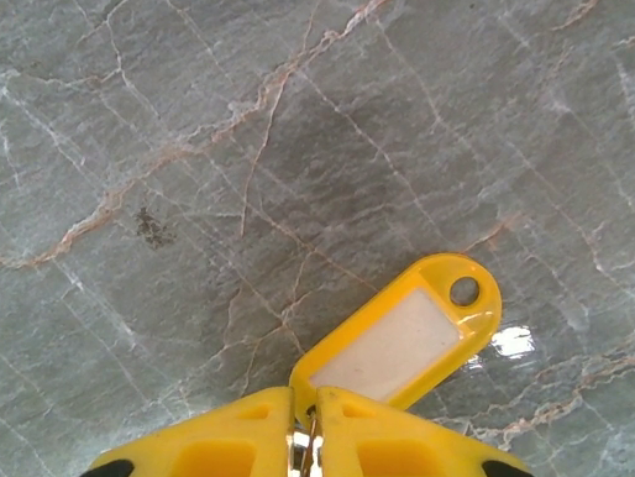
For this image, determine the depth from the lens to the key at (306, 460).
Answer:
The distance from the camera to the key at (306, 460) is 10 centimetres.
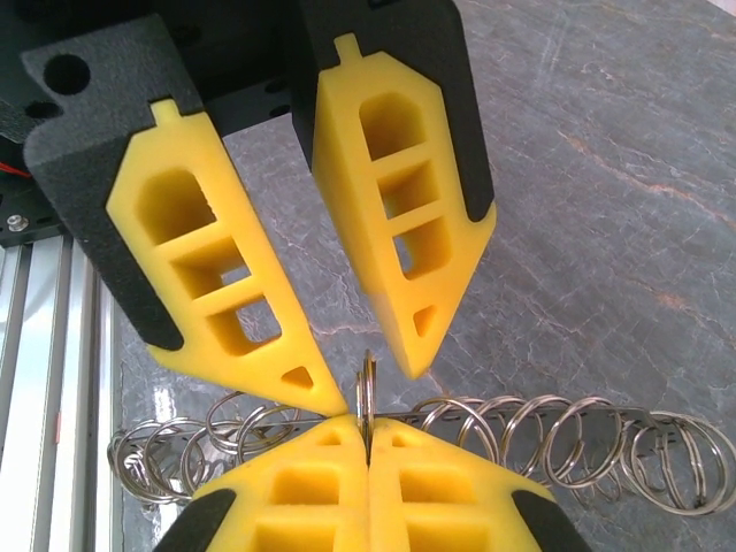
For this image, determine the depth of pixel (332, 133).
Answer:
The distance from the camera to pixel (332, 133) is 8 centimetres.
